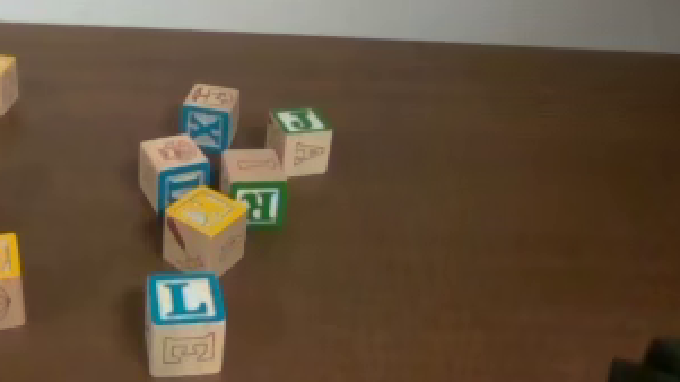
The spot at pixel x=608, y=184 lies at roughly 0.503 metres from the camera.
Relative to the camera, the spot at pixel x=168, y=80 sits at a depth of 0.543 metres.
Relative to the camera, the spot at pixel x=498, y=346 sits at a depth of 0.364 metres.
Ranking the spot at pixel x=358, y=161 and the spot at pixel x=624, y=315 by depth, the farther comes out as the spot at pixel x=358, y=161.
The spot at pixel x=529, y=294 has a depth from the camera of 0.399 metres.
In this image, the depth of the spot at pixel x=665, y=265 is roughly 0.441 metres.
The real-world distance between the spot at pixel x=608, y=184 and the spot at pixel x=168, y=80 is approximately 0.306 metres.
